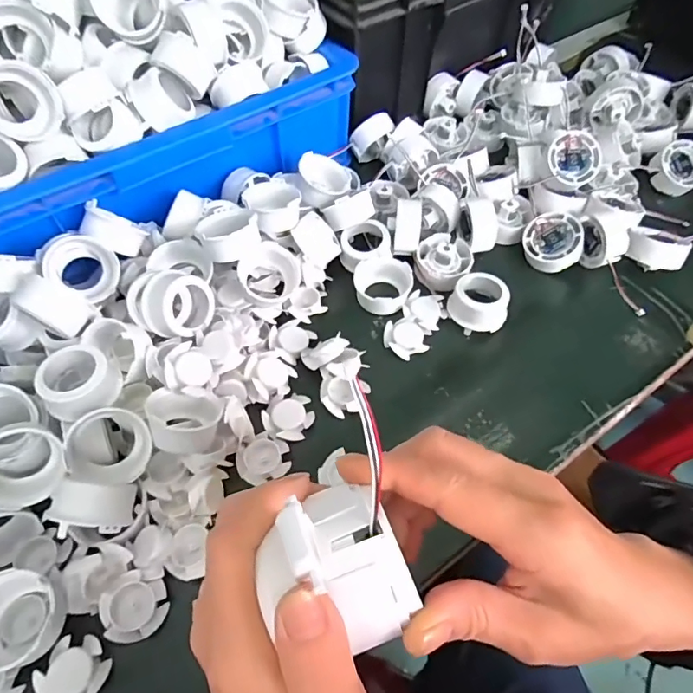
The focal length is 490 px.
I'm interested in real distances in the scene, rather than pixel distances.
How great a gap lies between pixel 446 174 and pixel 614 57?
31.4 cm

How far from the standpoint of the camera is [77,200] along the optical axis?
15.95 inches

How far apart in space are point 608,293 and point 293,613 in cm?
43.9

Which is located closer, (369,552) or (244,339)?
(369,552)

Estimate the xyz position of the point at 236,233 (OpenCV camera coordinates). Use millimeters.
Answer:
(-92, -94, 405)

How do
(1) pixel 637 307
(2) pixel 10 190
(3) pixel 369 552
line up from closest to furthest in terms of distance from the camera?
(3) pixel 369 552
(2) pixel 10 190
(1) pixel 637 307

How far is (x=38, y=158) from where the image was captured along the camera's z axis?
1.286ft

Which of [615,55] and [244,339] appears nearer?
[244,339]

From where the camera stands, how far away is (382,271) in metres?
0.465

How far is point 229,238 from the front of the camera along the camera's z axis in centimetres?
40.4

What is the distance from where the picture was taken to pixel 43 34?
0.408m

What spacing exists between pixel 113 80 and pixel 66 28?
0.175 ft

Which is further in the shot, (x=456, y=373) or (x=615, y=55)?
(x=615, y=55)

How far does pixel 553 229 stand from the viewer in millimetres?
476

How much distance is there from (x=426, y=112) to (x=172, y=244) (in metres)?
0.361

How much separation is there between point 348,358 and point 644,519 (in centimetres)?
23.8

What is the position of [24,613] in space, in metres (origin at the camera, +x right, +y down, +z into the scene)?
(-0.211, 0.176, 0.321)

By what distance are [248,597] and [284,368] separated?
0.246 meters

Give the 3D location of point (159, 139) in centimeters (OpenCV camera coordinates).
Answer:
(-16.0, -17.7, 42.0)

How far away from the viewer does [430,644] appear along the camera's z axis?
168 millimetres

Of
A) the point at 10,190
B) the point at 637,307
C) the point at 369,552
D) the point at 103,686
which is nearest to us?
the point at 369,552

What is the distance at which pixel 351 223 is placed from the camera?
1.586 ft

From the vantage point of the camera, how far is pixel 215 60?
1.389 feet
